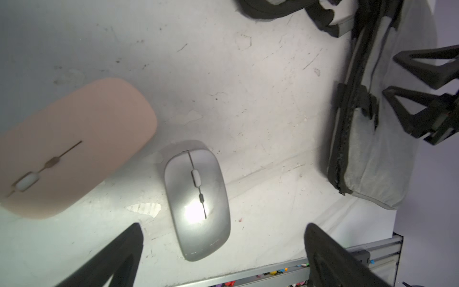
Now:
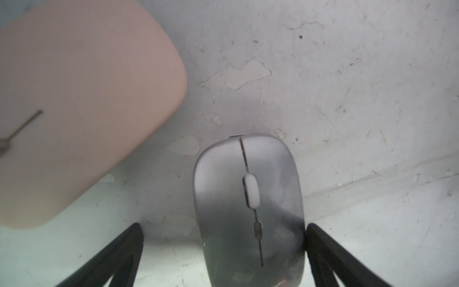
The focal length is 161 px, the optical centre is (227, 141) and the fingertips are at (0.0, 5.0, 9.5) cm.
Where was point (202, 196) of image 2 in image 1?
[166, 185]
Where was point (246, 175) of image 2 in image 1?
[193, 170]
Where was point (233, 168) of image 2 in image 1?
[185, 167]
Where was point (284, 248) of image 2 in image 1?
[217, 207]
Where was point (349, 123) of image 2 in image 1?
[245, 141]
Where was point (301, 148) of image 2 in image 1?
[222, 156]
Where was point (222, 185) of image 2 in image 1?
[178, 177]
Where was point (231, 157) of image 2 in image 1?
[184, 161]
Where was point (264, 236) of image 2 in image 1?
[205, 201]
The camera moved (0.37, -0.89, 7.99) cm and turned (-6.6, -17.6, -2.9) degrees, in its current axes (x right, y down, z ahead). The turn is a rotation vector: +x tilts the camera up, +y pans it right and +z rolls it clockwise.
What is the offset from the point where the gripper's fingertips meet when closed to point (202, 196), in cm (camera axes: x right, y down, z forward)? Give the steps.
In image 1: (166, 185)
Lens distortion: small
With the camera's turn undone = (166, 185) rotated by (6.6, 17.6, 2.9) degrees = (217, 162)
Disparity in y = 162 - 196 = -34 px
Pixels from centre = 162 - 141 = 21 px
Depth = (focal length * move down - pixels from centre * move ahead) / disparity = (161 * (-0.89) - 21 * 7.99) / (-34) = (-143.29 - 167.79) / (-34) = -311.08 / (-34) = 9.1 cm
Right of the camera ≈ -1.4 cm
Down from the camera ≈ 2.9 cm
From the fingertips = (right, down, depth) - fingertips = (-1.4, 2.9, 9.1) - (0.0, 5.0, 9.5) = (-1.4, -2.1, -0.4) cm
Between the fingers? no
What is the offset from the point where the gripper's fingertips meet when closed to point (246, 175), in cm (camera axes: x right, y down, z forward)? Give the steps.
In image 1: (193, 170)
Lens distortion: small
With the camera's turn undone = (193, 170) rotated by (6.6, 17.6, 2.9) degrees = (242, 150)
Disparity in y = 150 - 175 = -25 px
Pixels from centre = 150 - 141 = 9 px
Depth = (focal length * move down - pixels from centre * move ahead) / disparity = (161 * (-0.89) - 9 * 7.99) / (-25) = (-143.29 - 71.91) / (-25) = -215.2 / (-25) = 8.6 cm
Right of the camera = (x - centre x) * depth / focal length = (246 - 227) * 8.6 / 161 = 1.0 cm
Down from the camera = (y - centre y) * depth / focal length = (175 - 141) * 8.6 / 161 = 1.8 cm
From the fingertips = (right, down, depth) - fingertips = (1.0, 1.8, 8.6) - (0.0, 5.0, 9.5) = (1.0, -3.2, -0.9) cm
Between the fingers? no
